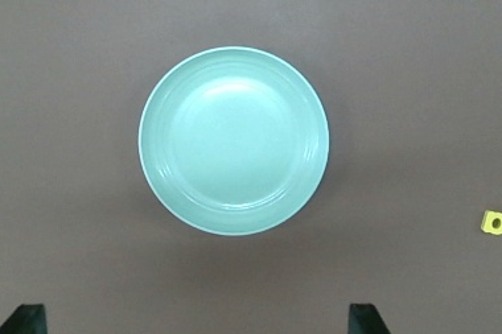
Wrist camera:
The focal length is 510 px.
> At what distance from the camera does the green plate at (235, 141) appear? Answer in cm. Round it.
It's roughly 54 centimetres from the lens.
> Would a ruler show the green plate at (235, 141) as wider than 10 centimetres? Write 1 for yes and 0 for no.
1
